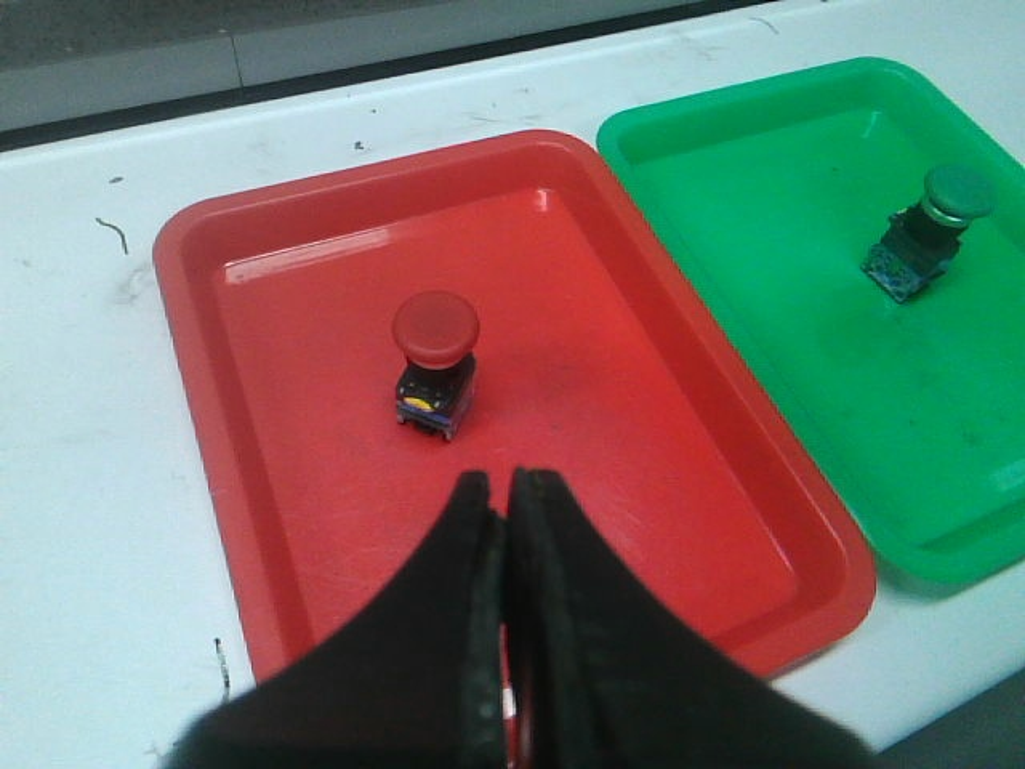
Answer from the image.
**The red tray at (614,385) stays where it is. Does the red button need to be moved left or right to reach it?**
right

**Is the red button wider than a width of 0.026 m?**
yes

